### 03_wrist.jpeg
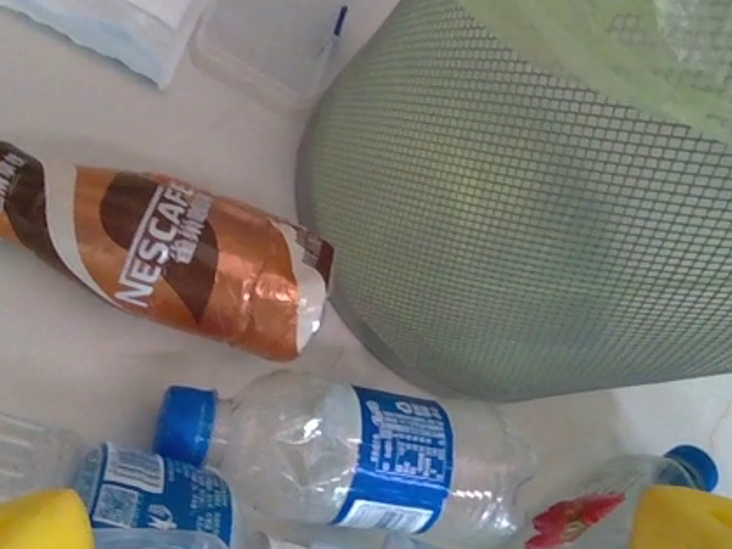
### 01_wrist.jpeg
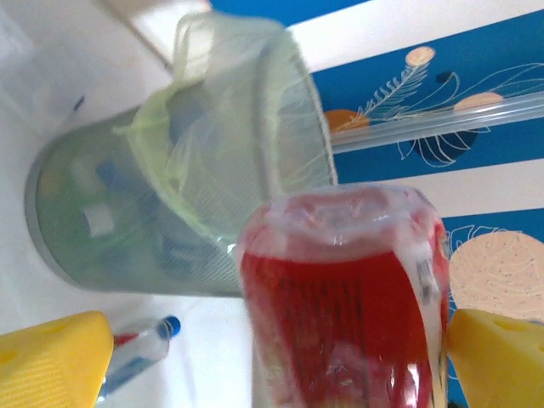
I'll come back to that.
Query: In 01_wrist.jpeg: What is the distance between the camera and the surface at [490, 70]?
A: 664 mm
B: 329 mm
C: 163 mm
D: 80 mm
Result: A
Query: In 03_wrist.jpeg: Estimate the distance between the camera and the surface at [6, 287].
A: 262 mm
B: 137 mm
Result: A
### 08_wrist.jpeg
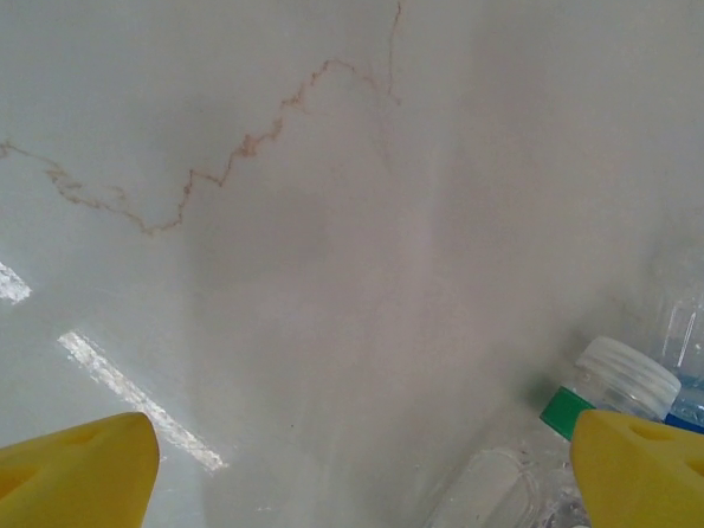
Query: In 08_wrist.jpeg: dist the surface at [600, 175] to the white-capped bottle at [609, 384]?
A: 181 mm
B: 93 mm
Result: B
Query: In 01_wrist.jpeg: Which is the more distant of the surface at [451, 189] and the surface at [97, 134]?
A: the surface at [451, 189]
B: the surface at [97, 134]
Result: A
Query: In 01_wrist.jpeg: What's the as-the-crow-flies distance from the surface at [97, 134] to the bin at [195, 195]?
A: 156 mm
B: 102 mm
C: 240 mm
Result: A
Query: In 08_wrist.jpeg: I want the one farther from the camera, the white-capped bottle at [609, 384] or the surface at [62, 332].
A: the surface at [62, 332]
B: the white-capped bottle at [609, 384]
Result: B
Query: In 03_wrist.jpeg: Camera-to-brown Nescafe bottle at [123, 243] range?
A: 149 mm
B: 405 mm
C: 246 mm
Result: C
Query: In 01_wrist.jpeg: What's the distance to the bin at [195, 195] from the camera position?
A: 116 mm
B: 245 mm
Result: B
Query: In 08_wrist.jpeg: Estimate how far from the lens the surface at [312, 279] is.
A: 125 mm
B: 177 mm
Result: B
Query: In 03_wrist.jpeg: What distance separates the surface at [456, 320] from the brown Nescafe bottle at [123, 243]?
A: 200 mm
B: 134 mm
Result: B
